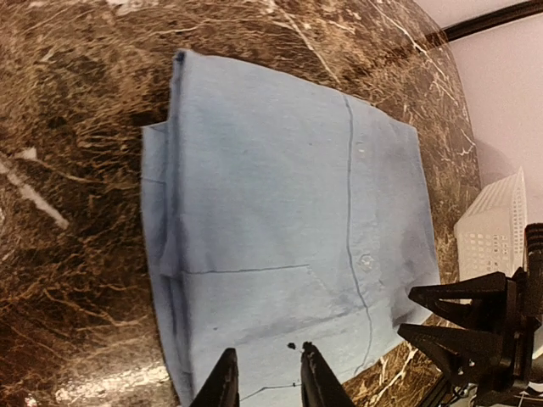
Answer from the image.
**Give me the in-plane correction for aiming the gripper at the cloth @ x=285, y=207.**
Needs 0.9 centimeters to the right and 1.7 centimeters up to point at the cloth.

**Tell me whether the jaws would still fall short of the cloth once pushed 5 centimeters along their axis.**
Yes.

